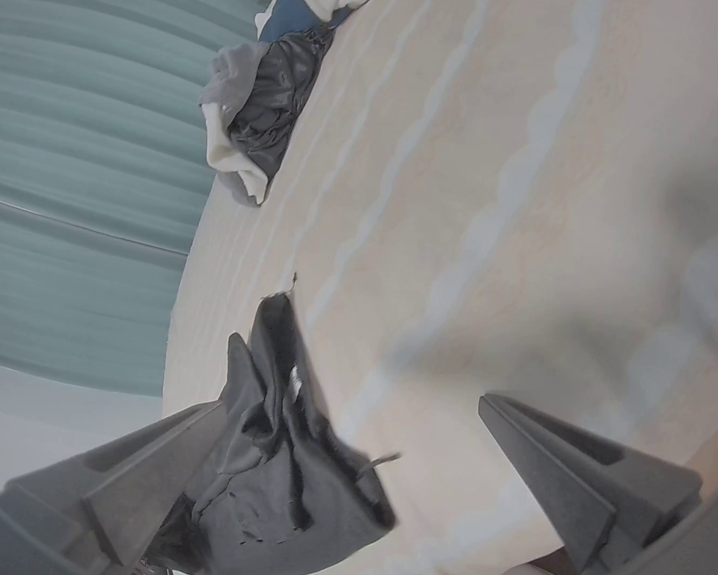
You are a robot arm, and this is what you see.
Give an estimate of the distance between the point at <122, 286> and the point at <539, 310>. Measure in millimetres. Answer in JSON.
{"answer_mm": 2182}
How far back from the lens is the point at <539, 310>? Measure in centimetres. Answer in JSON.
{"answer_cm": 8.5}
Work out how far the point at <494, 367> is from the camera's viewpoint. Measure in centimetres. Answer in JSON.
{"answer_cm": 9.3}
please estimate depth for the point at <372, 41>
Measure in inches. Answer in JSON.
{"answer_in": 8.7}
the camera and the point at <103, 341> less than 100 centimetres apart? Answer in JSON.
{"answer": false}
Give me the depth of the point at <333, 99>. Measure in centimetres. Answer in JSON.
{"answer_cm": 25.6}
